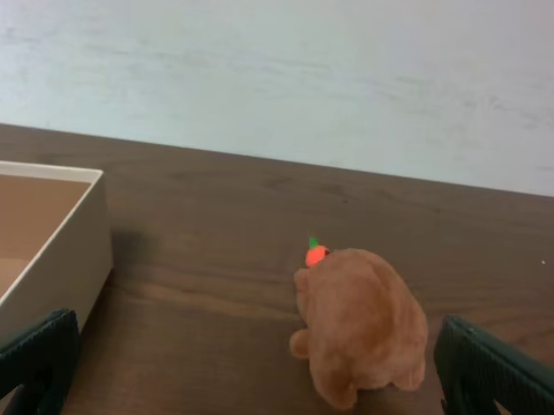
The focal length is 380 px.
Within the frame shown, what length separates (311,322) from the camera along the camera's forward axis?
0.873ft

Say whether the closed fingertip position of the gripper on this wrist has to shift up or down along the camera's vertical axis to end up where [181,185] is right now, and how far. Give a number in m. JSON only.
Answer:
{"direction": "up", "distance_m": 0.065}

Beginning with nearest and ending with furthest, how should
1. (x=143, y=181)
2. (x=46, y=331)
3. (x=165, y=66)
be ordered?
(x=46, y=331)
(x=143, y=181)
(x=165, y=66)

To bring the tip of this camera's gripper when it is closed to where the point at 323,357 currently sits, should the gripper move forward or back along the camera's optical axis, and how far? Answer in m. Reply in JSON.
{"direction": "forward", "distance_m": 0.153}

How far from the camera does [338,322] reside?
0.243 metres

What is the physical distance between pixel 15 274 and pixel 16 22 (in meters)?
0.408

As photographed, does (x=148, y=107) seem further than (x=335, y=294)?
Yes

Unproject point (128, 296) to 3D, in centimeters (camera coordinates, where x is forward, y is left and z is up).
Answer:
(31.9, 13.0, -7.8)

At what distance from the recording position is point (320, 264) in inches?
11.15

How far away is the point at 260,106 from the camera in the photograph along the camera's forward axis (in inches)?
22.18

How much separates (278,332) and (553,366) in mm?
232

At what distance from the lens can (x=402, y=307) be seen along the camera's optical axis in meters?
0.245

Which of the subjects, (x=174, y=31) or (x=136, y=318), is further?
(x=174, y=31)

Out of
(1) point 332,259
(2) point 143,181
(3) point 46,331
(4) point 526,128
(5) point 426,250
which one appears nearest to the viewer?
(3) point 46,331

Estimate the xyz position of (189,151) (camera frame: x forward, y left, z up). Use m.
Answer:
(0.593, 0.140, 0.090)

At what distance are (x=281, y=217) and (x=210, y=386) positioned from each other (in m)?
0.239

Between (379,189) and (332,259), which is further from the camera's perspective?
(379,189)

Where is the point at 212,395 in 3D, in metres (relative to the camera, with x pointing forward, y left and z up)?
(0.256, 0.045, -0.131)

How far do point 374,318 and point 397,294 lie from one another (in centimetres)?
2.3

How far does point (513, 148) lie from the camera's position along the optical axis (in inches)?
23.28

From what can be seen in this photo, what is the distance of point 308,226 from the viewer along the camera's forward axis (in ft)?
1.496

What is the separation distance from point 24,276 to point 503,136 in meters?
0.632

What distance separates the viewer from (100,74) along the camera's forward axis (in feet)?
1.795

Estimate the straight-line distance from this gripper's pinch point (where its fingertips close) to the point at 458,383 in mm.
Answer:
48

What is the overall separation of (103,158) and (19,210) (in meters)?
0.238

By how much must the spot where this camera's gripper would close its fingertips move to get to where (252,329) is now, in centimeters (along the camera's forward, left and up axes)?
(21.6, 1.4, -6.7)

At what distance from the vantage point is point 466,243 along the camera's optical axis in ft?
1.553
